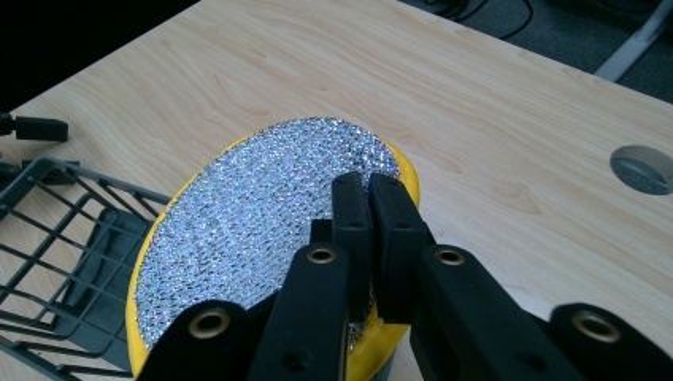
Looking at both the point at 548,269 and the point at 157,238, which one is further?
the point at 548,269

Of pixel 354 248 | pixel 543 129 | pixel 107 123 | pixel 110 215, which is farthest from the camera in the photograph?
pixel 107 123

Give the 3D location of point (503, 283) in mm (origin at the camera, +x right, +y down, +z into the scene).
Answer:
(118, 65, 241)

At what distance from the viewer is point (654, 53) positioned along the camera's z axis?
1.237m

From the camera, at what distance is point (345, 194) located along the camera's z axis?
97 mm

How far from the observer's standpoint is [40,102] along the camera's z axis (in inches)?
16.15

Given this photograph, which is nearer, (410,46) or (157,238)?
(157,238)

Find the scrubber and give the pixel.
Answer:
(262, 223)

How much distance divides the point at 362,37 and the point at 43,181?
35.5 cm

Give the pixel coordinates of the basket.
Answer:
[56,254]

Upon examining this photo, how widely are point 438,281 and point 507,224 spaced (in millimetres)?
229

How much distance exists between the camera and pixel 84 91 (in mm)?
411

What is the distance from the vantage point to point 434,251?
75mm

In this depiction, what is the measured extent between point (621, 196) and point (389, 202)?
0.275 metres

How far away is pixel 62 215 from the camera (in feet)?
1.040

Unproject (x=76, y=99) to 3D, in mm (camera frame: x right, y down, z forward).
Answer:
(-306, -108, 405)

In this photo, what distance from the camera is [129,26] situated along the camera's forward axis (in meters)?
0.606

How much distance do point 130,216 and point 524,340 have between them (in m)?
0.278

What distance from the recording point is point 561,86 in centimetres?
33.4
